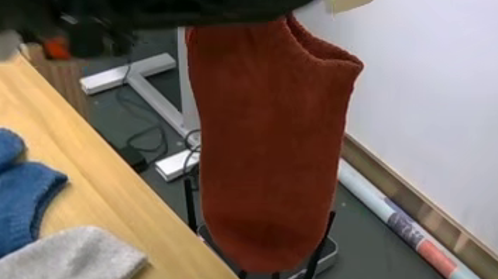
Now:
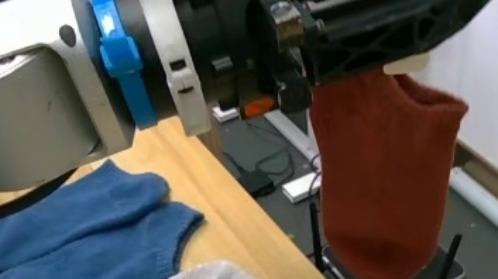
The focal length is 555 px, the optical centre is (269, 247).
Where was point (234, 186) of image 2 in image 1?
[104, 148]
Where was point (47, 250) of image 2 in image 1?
out of view
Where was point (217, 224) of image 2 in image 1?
[83, 187]
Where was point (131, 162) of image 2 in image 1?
out of view
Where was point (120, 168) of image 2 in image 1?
out of view
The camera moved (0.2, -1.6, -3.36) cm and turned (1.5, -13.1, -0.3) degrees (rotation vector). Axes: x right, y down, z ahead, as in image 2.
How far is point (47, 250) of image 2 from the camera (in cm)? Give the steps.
Same point in image 1: out of view, so can't triangulate
Depth: about 48.4 cm
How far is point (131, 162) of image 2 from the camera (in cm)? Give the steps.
Same point in image 1: out of view, so can't triangulate
Depth: about 57.2 cm
